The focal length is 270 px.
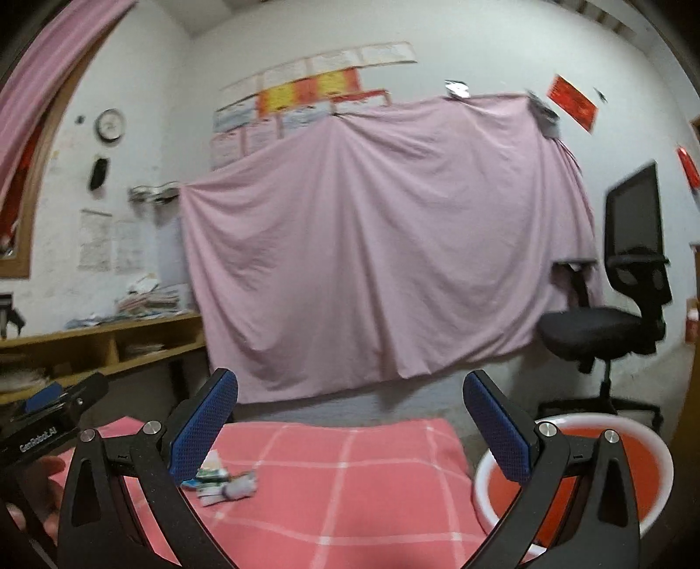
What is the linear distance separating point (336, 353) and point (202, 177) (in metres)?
1.09

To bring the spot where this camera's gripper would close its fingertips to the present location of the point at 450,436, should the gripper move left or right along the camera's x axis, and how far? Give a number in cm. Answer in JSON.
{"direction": "right", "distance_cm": 14.5}

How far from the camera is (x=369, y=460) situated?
0.815 feet

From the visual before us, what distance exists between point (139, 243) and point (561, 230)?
2.01m

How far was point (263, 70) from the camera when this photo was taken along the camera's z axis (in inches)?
43.59

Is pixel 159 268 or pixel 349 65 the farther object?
pixel 159 268

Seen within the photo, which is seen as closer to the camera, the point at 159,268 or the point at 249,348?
the point at 249,348

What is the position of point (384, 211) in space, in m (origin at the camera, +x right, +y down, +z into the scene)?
(0.143, -0.305, 0.985)

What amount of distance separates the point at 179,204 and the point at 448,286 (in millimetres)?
1372

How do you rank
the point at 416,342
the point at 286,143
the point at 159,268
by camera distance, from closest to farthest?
1. the point at 416,342
2. the point at 286,143
3. the point at 159,268

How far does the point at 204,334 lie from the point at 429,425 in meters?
1.03

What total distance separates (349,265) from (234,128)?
97.1 cm

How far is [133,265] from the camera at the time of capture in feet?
3.37

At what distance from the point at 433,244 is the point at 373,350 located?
1.486 feet

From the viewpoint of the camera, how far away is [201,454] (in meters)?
0.07

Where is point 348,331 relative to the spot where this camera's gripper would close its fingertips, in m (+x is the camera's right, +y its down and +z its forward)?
(0.004, 0.113, 0.887)

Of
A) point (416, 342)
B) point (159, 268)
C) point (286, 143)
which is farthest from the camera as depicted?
point (159, 268)

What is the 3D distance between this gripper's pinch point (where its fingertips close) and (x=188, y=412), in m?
0.08

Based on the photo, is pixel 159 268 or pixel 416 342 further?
pixel 159 268

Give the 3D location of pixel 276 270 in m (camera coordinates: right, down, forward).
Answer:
(-0.289, -0.089, 1.077)

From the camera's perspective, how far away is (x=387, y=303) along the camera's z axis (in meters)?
0.96

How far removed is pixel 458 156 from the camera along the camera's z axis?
0.95 m

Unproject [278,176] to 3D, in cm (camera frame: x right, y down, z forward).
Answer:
(-29.8, -50.3, 106.5)

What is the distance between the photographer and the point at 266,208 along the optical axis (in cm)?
107.1

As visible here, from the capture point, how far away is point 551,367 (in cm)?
88.6

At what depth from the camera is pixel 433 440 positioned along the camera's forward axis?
0.962ft

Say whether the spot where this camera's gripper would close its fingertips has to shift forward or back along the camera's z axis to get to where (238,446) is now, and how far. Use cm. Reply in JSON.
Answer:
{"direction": "forward", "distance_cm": 17.6}
